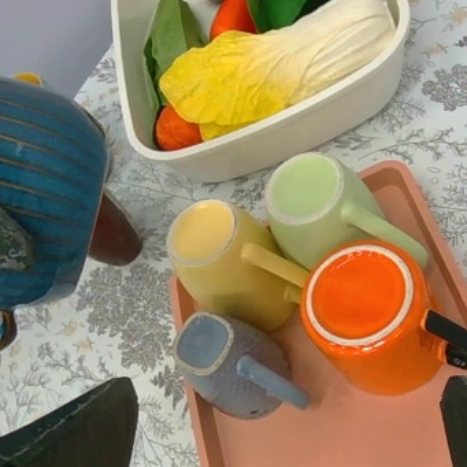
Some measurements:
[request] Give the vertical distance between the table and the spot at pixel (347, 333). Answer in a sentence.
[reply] The spot at pixel (347, 333) is 4.0 inches above the table.
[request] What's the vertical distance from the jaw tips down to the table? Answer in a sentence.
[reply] The tool tip's height over the table is 11.8 inches.
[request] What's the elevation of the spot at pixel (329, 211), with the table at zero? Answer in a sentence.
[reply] Relative to the table, the height of the spot at pixel (329, 211) is 4.6 inches.
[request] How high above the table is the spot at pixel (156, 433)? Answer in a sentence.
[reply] The spot at pixel (156, 433) is 0.0 inches above the table.
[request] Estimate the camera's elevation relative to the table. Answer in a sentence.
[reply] The camera is 17.1 inches above the table.
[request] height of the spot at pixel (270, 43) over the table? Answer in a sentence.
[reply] Relative to the table, the height of the spot at pixel (270, 43) is 3.7 inches.
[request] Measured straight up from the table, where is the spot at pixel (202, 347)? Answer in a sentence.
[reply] Measured up from the table, the spot at pixel (202, 347) is at 4.1 inches.
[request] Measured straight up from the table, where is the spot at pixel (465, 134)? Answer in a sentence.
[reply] Relative to the table, the height of the spot at pixel (465, 134) is 0.0 inches.
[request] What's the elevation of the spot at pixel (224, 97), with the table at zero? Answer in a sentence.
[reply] The spot at pixel (224, 97) is 3.6 inches above the table.
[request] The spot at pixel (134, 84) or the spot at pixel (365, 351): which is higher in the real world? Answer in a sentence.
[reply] Of the spot at pixel (134, 84) and the spot at pixel (365, 351), the spot at pixel (365, 351) is higher.
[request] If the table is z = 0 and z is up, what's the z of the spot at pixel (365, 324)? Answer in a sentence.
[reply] Measured up from the table, the spot at pixel (365, 324) is at 4.0 inches.
